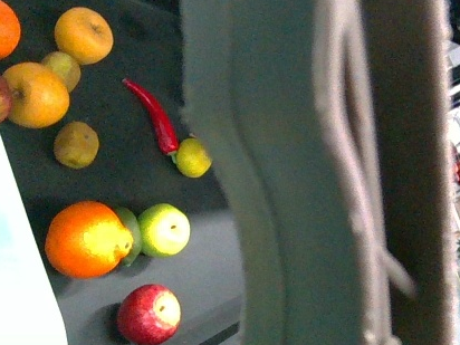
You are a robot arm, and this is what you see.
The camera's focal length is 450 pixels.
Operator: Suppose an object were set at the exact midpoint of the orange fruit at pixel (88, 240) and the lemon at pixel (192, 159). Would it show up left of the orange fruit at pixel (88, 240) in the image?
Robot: no
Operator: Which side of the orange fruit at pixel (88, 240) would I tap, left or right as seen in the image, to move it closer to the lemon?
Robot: left
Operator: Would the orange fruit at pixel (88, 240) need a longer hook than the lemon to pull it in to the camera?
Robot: no
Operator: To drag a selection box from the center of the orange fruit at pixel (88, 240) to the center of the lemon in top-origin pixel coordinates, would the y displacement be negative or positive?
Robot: negative
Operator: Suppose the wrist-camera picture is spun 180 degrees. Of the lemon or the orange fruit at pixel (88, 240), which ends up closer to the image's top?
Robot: the orange fruit
